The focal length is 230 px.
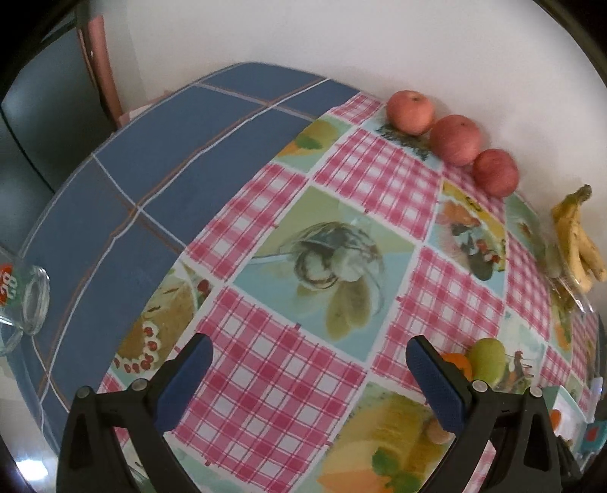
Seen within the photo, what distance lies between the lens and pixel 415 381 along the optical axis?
0.151 meters

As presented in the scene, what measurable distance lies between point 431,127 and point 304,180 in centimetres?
21.0

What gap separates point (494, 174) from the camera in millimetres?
220

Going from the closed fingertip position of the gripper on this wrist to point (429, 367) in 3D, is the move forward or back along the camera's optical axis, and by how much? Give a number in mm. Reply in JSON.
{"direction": "back", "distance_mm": 50}

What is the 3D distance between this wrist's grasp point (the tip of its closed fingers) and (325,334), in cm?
3.4

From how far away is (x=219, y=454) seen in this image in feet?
0.379

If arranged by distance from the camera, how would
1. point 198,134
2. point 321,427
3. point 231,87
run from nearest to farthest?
point 321,427, point 198,134, point 231,87

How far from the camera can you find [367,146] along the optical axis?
0.240 metres

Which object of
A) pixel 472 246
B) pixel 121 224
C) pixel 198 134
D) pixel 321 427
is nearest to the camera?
pixel 321 427

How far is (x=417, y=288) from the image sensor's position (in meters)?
0.181

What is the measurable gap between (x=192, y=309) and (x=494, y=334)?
276 millimetres

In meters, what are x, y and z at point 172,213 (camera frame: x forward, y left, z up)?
(0.182, 0.123, 0.049)

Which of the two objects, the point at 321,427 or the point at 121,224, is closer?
the point at 321,427

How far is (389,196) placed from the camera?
0.696 feet

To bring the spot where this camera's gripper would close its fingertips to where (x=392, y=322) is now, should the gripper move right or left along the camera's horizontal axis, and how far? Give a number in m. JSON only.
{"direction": "right", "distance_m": 0.066}

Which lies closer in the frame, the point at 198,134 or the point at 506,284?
the point at 506,284

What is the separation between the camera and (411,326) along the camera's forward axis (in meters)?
0.168

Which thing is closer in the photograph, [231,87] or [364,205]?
[364,205]

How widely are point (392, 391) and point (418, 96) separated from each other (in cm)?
35.1

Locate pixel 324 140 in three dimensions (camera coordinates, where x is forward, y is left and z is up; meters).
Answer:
(0.234, -0.019, 0.143)

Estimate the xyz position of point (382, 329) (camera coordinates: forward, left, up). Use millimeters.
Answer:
(165, -57, -47)

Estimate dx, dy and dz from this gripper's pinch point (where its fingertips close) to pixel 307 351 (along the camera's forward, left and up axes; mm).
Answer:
(23, 0, -24)

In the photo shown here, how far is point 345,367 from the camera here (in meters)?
0.152

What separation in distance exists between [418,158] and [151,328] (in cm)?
33.6

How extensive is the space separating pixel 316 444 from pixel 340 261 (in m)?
0.140

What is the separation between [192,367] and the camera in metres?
0.080

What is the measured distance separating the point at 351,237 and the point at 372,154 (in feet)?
0.384
